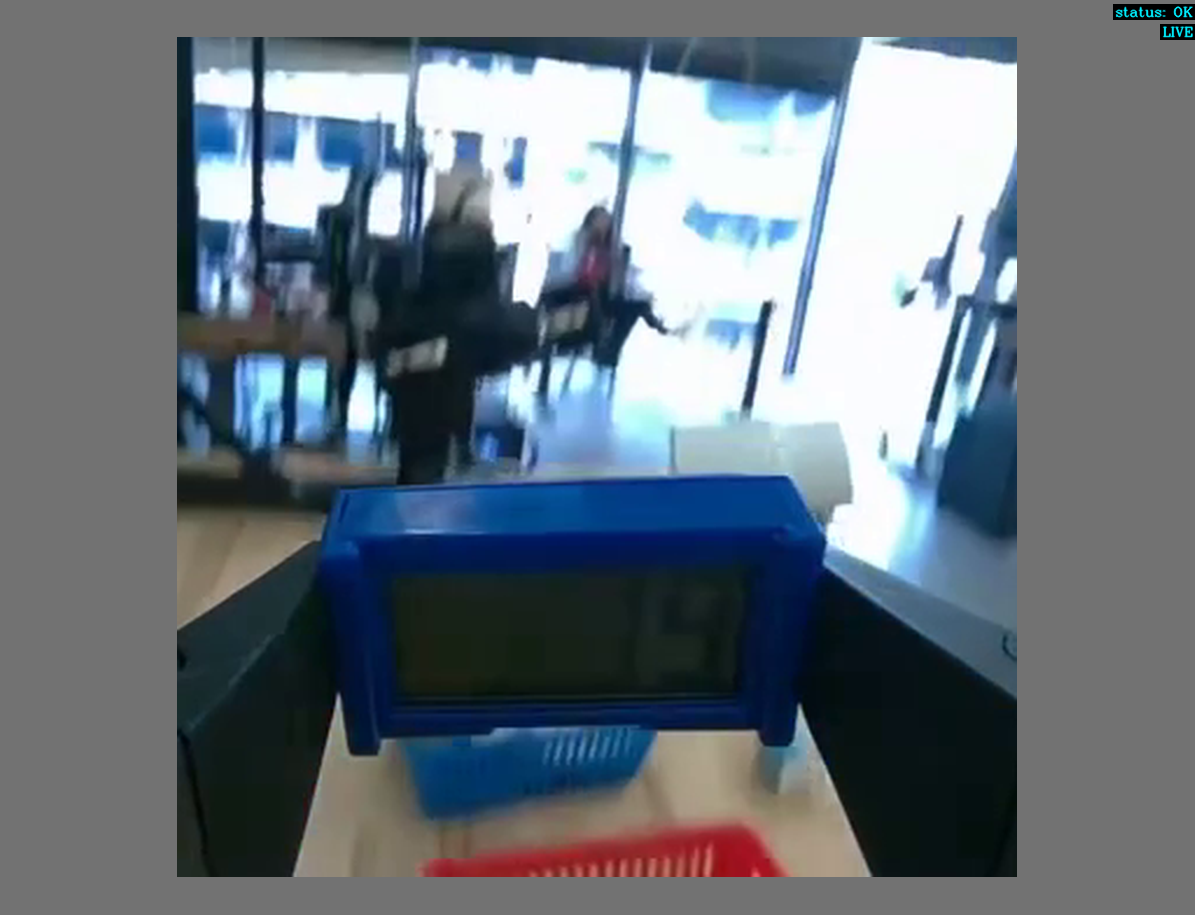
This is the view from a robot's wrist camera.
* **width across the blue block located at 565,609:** 3 centimetres
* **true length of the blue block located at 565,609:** 6 centimetres
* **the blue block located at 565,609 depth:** 9 centimetres
